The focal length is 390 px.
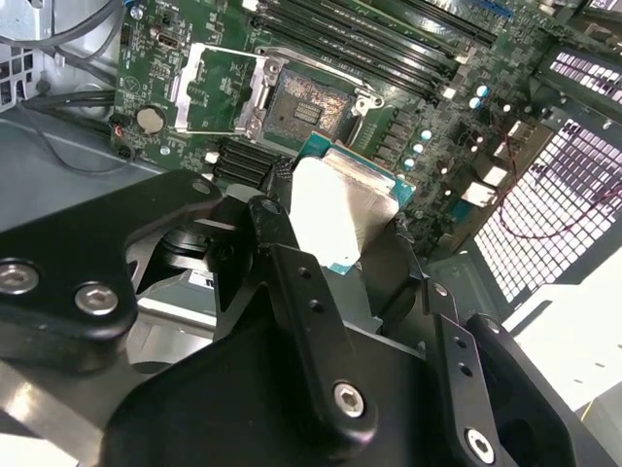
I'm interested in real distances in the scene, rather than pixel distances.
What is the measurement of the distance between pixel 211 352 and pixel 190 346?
0.35m

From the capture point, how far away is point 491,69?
0.913 ft

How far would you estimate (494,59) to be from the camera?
27.4cm

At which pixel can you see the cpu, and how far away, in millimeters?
(340, 209), 144 millimeters

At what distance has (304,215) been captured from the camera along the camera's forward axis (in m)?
0.14

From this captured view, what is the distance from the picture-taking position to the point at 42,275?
6.0 centimetres

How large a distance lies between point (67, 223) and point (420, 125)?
28.0 centimetres

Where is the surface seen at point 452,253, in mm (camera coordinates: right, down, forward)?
(125, 19, 336)

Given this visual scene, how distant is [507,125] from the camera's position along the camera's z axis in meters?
0.29

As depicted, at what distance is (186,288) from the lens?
235 mm

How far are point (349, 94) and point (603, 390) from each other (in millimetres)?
552

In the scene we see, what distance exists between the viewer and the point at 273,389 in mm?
66

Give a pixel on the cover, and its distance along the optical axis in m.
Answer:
[219,89], 0.291 m

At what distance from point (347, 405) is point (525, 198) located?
268mm

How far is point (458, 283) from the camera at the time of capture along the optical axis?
29.6 centimetres

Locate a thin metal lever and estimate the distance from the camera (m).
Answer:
(338, 74), 0.281 m

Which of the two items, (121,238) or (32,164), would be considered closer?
(121,238)

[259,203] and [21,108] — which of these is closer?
[259,203]

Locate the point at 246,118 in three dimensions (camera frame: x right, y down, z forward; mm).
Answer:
(-48, -87, 295)
